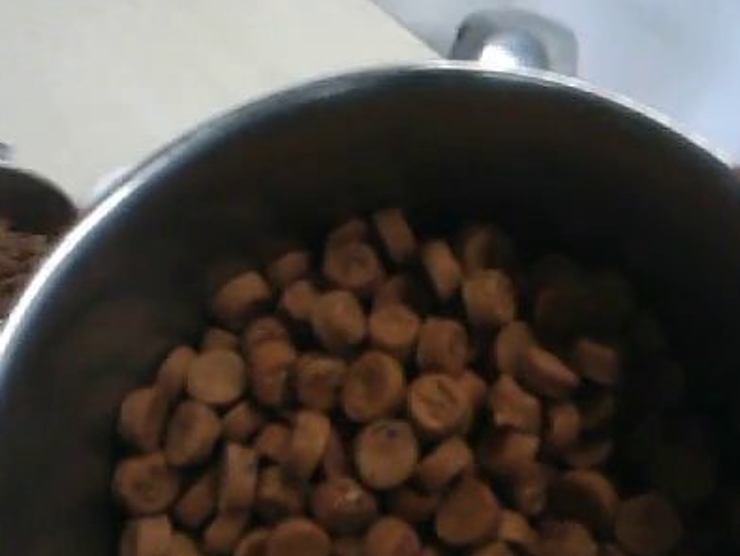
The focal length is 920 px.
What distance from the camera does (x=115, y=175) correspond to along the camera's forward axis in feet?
1.676

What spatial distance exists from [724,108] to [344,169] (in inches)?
19.90

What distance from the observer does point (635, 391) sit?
10.2 centimetres

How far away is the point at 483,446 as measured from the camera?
0.318ft

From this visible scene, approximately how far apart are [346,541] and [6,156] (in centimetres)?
46.1

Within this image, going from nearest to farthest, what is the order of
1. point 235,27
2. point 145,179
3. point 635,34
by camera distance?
1. point 145,179
2. point 635,34
3. point 235,27

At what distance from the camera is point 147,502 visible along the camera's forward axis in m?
0.095

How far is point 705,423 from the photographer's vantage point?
101 millimetres

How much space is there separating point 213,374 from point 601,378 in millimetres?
42

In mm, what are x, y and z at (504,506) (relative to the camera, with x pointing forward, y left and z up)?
(90, -13, -22)

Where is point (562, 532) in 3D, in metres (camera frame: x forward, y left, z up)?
(0.085, -0.018, -0.023)

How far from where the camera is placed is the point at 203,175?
0.087 m

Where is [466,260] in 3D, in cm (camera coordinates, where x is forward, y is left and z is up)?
(10.6, -1.1, 0.2)

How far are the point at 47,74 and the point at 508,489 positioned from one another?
20.85 inches

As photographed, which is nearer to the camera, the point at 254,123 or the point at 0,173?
the point at 254,123

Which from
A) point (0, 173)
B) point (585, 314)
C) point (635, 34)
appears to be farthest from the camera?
point (635, 34)

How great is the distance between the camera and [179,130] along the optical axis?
21.92 inches

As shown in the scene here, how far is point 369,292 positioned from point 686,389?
37 millimetres

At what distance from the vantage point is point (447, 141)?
95 mm

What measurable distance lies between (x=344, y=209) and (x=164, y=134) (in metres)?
0.467

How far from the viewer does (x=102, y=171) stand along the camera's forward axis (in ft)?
1.677

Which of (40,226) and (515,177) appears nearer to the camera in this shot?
(515,177)

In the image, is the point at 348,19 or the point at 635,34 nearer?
the point at 635,34
